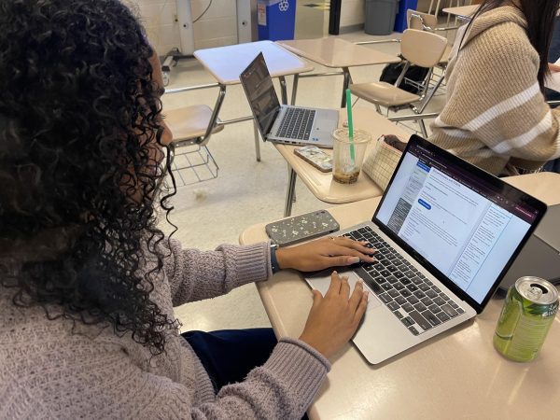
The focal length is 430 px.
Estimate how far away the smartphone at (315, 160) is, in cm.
139.3
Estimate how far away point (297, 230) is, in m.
1.03
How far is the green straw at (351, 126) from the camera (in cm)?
120.9
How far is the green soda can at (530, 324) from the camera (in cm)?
65.4
